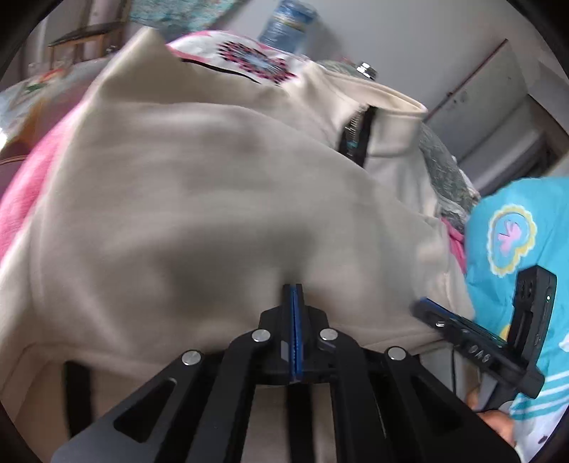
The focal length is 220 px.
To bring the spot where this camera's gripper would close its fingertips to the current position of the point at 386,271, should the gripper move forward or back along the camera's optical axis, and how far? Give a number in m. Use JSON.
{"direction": "forward", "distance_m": 0.033}

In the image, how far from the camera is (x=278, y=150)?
5.61 inches

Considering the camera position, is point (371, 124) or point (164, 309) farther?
point (371, 124)

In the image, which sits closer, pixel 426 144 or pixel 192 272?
pixel 192 272

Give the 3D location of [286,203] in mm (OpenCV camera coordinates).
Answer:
(0, -22, 131)

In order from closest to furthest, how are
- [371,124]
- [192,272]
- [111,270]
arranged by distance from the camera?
[111,270]
[192,272]
[371,124]

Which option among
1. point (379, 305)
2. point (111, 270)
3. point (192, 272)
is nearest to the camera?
point (111, 270)

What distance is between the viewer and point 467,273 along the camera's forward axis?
33.2 cm

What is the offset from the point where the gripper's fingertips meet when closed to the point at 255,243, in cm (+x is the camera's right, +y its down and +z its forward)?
(-1.5, -3.3, -1.7)

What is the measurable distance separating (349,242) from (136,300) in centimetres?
13.3

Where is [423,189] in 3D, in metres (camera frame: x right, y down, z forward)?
(0.192, -0.071, 0.259)

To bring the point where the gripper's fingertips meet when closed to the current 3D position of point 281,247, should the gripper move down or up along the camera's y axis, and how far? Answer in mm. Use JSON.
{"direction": "up", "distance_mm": 31}

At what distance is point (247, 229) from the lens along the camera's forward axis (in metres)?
0.112

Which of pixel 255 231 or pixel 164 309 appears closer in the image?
pixel 164 309

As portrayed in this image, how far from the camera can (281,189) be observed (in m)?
0.132

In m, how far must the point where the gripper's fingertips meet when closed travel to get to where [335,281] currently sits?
0.033

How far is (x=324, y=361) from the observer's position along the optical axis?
0.230ft

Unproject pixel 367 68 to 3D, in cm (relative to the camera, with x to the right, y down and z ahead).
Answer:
(23.2, -48.9, 45.1)

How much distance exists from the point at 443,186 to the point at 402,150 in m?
0.219

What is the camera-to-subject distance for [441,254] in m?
0.222

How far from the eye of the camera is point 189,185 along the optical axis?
0.106 meters

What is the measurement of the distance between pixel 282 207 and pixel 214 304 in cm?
6.6

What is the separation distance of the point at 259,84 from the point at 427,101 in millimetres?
1954

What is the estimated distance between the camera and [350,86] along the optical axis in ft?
0.725

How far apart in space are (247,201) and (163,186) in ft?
0.154

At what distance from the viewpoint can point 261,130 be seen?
14.2cm

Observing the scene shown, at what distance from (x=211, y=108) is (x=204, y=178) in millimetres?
65
